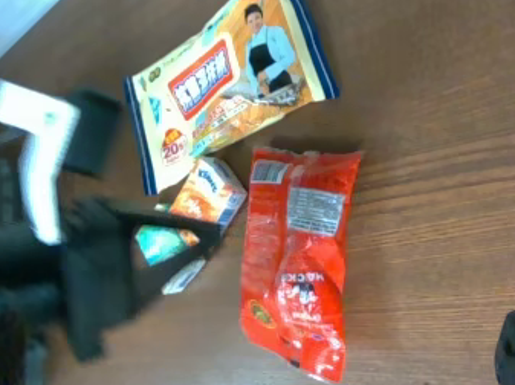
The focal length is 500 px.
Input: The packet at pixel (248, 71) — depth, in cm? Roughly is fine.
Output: 42 cm
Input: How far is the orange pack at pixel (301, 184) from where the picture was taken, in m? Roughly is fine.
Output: 0.37 m
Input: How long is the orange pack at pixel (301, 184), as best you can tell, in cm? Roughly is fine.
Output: 16 cm
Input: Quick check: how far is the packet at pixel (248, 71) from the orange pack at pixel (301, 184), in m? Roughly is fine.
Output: 0.11 m
